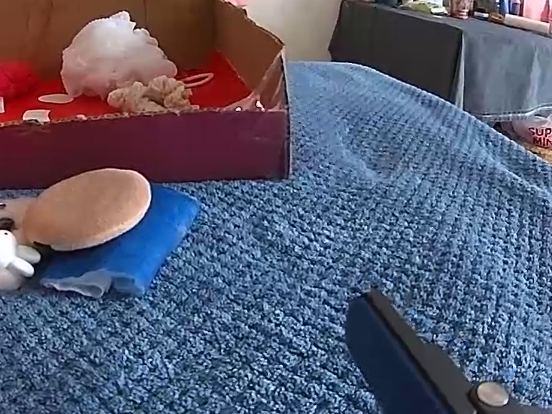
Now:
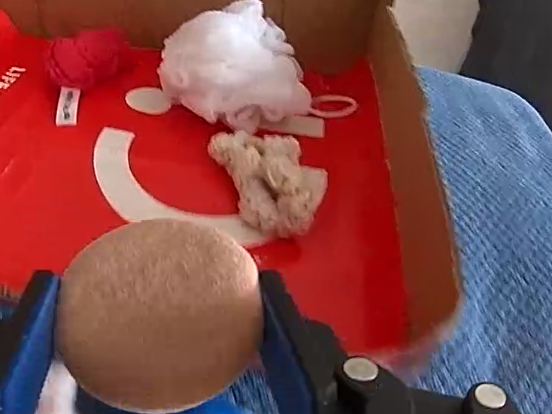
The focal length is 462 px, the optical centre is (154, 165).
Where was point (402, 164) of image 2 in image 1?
[245, 61]
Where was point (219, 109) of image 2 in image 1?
[111, 77]
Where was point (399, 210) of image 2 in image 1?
[250, 84]
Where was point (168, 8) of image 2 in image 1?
[61, 43]
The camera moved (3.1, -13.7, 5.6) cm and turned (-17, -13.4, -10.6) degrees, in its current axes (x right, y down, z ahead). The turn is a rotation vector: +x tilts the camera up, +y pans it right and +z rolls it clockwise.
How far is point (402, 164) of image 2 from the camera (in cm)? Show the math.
Same point in image 1: (245, 61)
Lens distortion: too large to triangulate
Depth ≈ 19.9 cm
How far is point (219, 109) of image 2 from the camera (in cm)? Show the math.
Same point in image 1: (111, 77)
Lens distortion: small
With the camera's turn undone = (111, 77) rotated by (17, 13.4, 10.6) degrees = (254, -77)
Parallax in y = -77 - 109 = -186 px
Pixels from centre = -77 - 165 = -242 px
Depth = (focal length · move down - pixels from centre · move ahead) / parallax = (462 · (-13.7) - (-242) · 5.6) / (-186) = (-6329.4 - (-1355.2)) / (-186) = -4974.2 / (-186) = 26.7 cm
